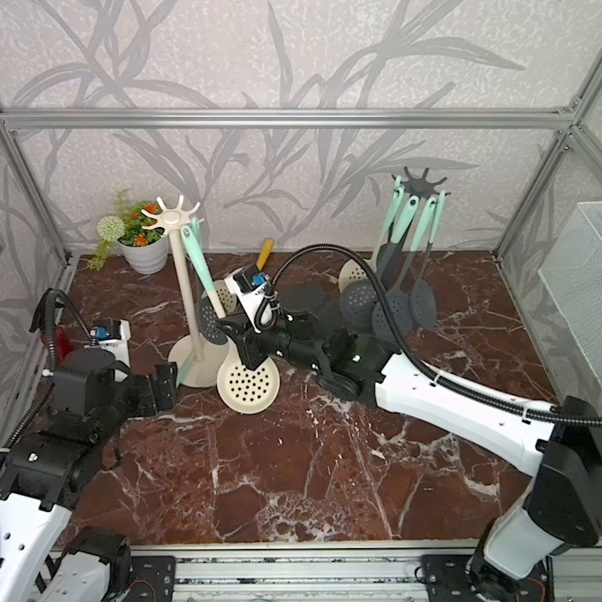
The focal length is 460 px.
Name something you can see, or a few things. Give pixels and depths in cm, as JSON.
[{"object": "potted artificial plant", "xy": [143, 250], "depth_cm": 109.0}, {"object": "dark grey utensil rack stand", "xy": [428, 188], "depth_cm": 77.5}]
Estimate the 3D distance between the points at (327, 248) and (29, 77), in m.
0.71
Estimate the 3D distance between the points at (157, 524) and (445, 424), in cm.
55.2
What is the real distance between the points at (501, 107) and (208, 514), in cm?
99.3
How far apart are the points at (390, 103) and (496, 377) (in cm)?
62.7
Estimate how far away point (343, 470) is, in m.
0.87
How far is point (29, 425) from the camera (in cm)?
52.8
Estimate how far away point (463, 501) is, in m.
0.83
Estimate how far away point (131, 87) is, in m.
0.93
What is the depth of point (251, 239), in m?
1.23
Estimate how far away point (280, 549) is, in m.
0.79
